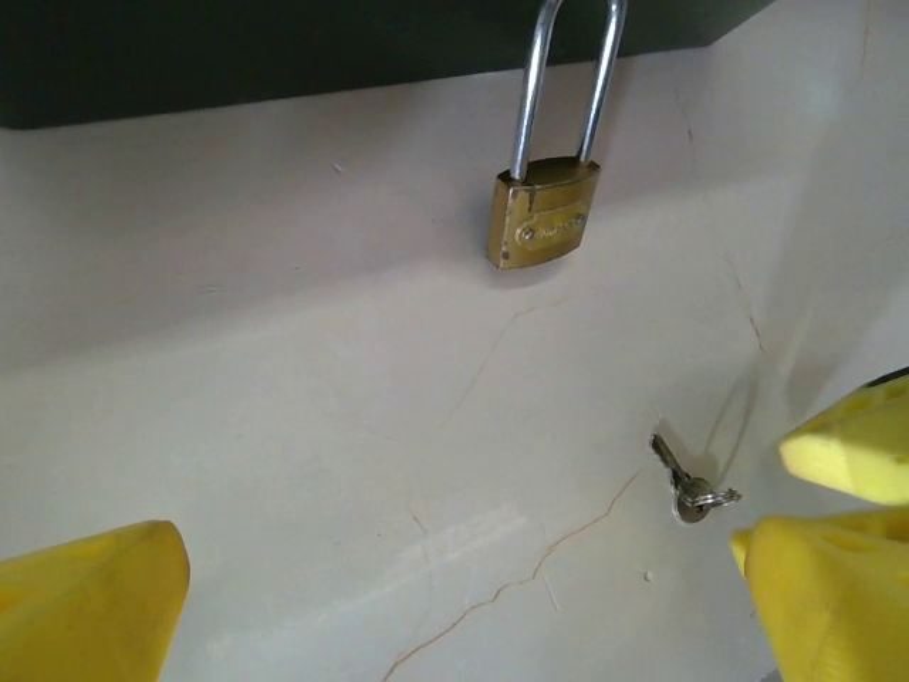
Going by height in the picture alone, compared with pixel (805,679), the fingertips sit higher.
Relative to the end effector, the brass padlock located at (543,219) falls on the right.
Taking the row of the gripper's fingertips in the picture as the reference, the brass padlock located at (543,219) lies above it.
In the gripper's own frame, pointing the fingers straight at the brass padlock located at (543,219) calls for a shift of 2.1 cm right and 3.5 cm up.
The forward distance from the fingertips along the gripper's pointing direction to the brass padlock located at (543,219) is 7.9 cm.
